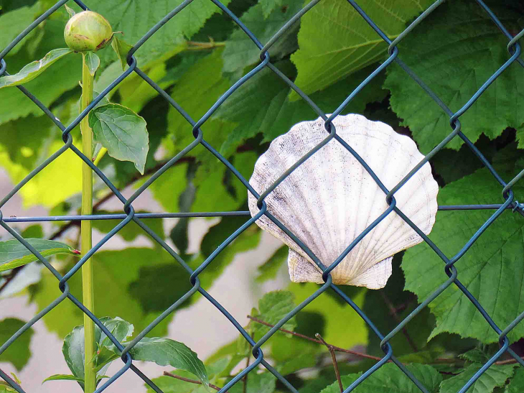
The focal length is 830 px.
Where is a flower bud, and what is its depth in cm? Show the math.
Pixel: (87, 31)
Opposite edges: (64, 34), (112, 29)
Apparent size = sqrt((112 - 64)**2 + (34 - 29)**2) = 48 px
Real size ~ 2.4 cm
Depth = focal length * real size / apparent size = 830 * 2.4 / 48 = 41.5 cm
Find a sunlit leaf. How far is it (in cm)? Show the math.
Pixel: (169, 355)
Opposite edges: (136, 344), (207, 373)
Apparent size = sqrt((207 - 136)**2 + (373 - 344)**2) = 77 px
Real size ~ 4.2 cm
Depth = focal length * real size / apparent size = 830 * 4.2 / 77 = 45.3 cm
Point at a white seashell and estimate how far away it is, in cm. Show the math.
Pixel: (344, 199)
Opposite edges: (252, 176), (434, 220)
Apparent size = sqrt((434 - 252)**2 + (220 - 176)**2) = 187 px
Real size ~ 12.3 cm
Depth = focal length * real size / apparent size = 830 * 12.3 / 187 = 54.6 cm
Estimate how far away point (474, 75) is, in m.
0.645
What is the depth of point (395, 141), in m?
0.551
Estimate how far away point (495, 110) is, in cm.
63.1
